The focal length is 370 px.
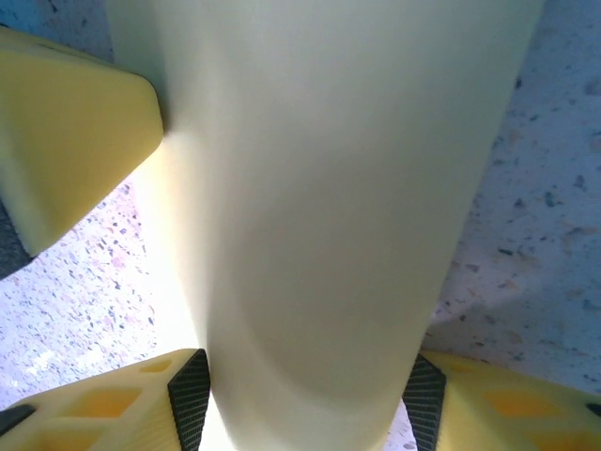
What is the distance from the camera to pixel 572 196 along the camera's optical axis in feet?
0.202

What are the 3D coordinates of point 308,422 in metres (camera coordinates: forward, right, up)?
(0.088, 0.002, -0.047)

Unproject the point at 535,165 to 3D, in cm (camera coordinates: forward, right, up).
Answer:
(6.2, 4.0, 1.1)

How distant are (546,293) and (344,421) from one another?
0.052 metres

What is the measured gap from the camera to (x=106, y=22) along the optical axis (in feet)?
0.272

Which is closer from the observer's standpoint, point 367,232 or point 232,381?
point 367,232

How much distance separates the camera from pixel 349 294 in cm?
7.7

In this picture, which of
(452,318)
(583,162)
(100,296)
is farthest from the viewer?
(100,296)

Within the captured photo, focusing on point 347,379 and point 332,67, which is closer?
point 332,67

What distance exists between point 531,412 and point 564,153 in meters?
0.043

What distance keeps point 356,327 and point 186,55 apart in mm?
66

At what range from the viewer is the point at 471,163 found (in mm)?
63

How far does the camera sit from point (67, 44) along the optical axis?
0.296ft

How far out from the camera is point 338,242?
74 mm

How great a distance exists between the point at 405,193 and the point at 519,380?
4.2 centimetres

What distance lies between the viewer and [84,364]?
171mm

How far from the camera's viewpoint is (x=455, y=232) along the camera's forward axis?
0.071 meters

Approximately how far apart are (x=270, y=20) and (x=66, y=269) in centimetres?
12.5

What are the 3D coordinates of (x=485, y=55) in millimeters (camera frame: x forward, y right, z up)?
(56, 28, 26)

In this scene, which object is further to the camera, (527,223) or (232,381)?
(232,381)

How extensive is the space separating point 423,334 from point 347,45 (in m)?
0.062

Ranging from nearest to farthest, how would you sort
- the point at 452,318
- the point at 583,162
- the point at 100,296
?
1. the point at 583,162
2. the point at 452,318
3. the point at 100,296

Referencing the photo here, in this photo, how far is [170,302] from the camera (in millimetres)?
119
